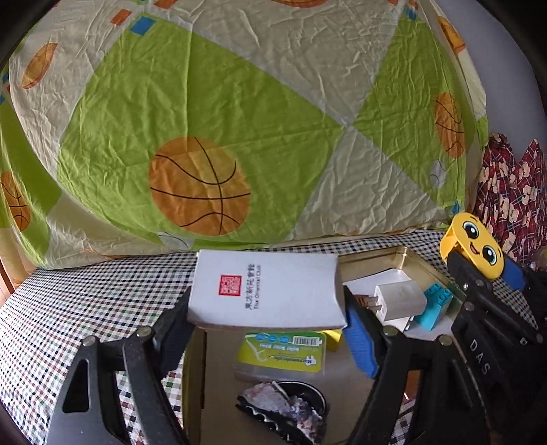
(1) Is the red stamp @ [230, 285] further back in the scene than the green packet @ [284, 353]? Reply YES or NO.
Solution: NO
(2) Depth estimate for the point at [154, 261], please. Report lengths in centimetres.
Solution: 36.3 cm
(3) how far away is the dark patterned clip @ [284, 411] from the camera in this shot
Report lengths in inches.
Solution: 4.1 in
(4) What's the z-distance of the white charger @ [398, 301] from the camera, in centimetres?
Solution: 16.0 cm
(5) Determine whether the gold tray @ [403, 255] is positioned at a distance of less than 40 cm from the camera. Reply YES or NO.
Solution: YES
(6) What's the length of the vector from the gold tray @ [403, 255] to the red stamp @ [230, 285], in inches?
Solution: 10.8 in
